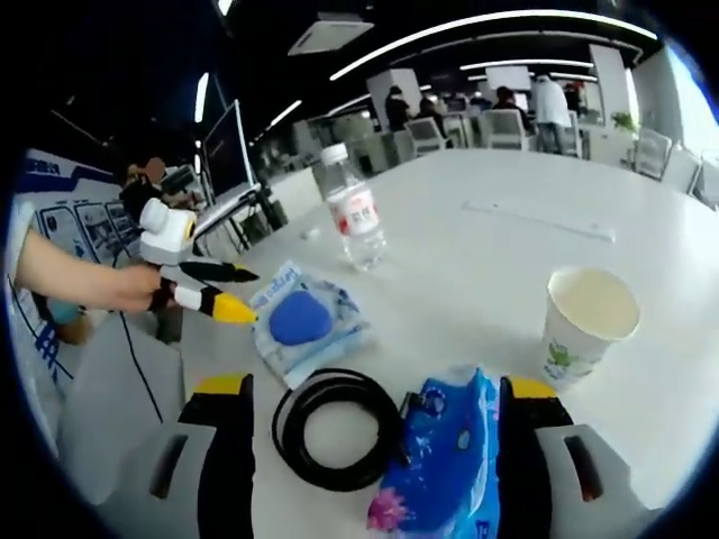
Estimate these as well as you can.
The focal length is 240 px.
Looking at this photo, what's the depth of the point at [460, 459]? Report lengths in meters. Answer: 0.104
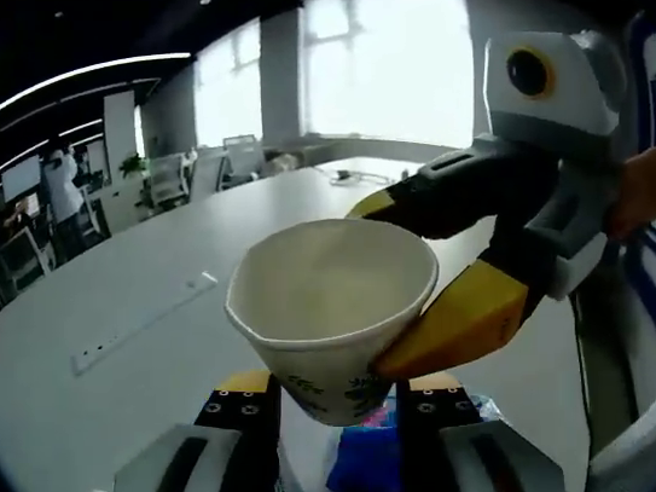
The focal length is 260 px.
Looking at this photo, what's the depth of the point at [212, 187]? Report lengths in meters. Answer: 1.563
